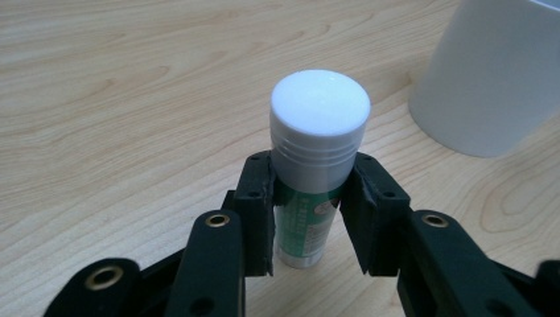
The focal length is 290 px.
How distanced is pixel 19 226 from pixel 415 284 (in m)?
0.181

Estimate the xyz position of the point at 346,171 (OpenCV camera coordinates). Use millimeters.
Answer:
(19, 4, 84)

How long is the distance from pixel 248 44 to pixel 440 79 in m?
0.163

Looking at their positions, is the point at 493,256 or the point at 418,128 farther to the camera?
the point at 418,128

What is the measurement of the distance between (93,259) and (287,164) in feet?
0.389

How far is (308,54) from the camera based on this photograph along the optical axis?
260mm

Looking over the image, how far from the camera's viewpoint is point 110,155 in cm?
17.5

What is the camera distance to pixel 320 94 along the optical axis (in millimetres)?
76

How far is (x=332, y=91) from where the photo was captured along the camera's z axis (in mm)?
77

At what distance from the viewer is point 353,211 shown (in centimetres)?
9.0

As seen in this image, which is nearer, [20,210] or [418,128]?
[20,210]

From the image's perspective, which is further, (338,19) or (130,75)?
(338,19)

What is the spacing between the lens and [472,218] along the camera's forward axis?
16.9cm

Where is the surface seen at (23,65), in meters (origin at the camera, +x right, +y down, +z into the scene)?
(-0.197, -0.071, 0.218)

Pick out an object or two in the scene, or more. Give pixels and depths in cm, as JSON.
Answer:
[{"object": "upright glue stick", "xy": [317, 164], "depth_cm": 7.6}]

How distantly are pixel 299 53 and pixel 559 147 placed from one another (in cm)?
21.6

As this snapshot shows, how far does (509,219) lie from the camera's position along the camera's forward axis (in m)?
0.171

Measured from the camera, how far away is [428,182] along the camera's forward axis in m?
0.183
